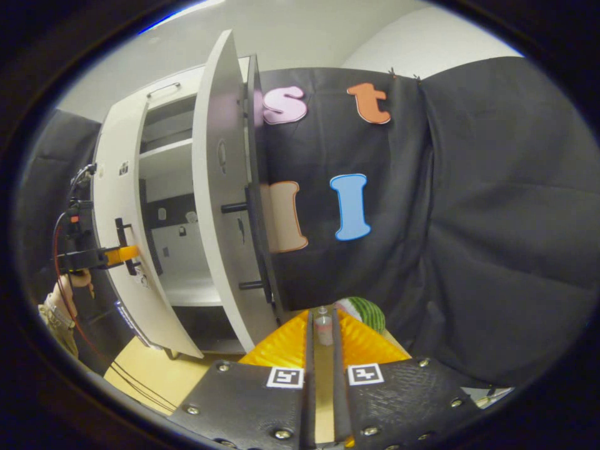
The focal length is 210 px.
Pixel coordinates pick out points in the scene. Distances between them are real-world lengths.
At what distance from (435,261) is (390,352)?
2.801ft

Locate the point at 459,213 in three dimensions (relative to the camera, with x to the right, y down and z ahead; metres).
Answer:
(0.588, -0.054, 0.573)

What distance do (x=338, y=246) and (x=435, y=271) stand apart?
1.583 feet

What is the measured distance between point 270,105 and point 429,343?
1.565m

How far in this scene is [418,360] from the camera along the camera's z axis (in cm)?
5.7

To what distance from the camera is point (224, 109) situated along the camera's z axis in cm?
20.4

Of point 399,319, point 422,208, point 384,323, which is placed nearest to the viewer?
point 384,323

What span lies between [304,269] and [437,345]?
2.988 ft

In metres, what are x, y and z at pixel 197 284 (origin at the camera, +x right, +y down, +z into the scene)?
(-0.326, 0.208, 0.547)

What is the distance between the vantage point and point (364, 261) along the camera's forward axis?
2.618 feet

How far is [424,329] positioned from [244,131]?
128.3 centimetres

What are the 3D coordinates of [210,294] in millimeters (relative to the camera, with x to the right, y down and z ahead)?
(-251, 215, 486)

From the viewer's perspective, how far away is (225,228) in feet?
0.640

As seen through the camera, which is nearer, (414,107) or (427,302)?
(414,107)

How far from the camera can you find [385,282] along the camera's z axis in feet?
2.747

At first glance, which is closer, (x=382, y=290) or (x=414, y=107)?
(x=414, y=107)

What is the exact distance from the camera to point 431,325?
2.531 feet

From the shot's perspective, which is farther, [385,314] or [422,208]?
[385,314]

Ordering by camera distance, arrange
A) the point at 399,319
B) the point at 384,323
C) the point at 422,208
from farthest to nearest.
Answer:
1. the point at 399,319
2. the point at 422,208
3. the point at 384,323

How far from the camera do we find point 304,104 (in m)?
0.674

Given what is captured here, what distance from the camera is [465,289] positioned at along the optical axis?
561mm

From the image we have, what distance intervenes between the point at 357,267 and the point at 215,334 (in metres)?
0.639

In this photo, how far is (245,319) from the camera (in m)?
0.194
